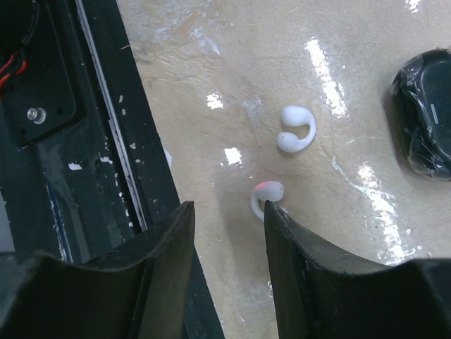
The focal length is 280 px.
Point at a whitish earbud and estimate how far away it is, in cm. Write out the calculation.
Location: (294, 116)
Edges: (293, 151), (302, 106)
Size in the image = sqrt((302 - 293)^2 + (151 - 106)^2) = 46 px
Physical size: about 2.7 cm
Depth = focal length * physical size / size in the image = 280 * 2.7 / 46 = 16.4 cm
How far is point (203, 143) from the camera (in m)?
0.19
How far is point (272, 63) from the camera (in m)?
0.18
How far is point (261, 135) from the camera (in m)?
0.18
